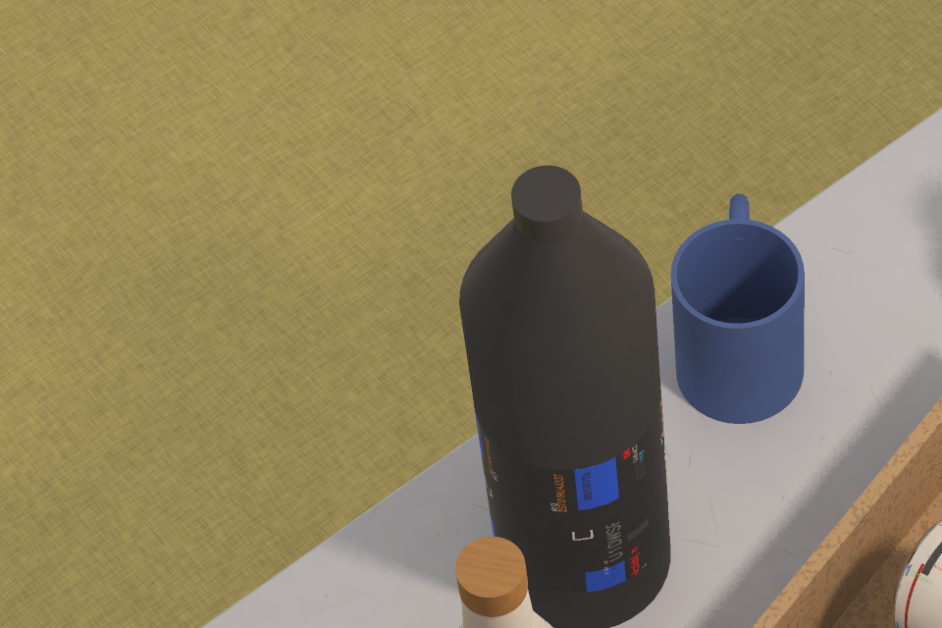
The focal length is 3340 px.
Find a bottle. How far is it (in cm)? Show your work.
Position in the image: (570, 404)
Edge pixels: (474, 403), (660, 391)
Apparent span = √((660 - 474)² + (403 - 391)²) = 186 px
Actual span ≈ 8.6 cm
Distance from the camera = focal length × actual span / apparent span = 3340 × 8.6 / 186 = 154.4 cm
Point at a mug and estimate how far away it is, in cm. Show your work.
Position in the image: (738, 290)
Edge pixels: (737, 193), (737, 423)
Apparent span = 423 - 193 = 230 px
Actual span ≈ 11.8 cm
Distance from the camera = focal length × actual span / apparent span = 3340 × 11.8 / 230 = 171.4 cm
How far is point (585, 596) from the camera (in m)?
1.636
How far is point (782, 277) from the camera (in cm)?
170.9
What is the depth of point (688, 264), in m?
1.698
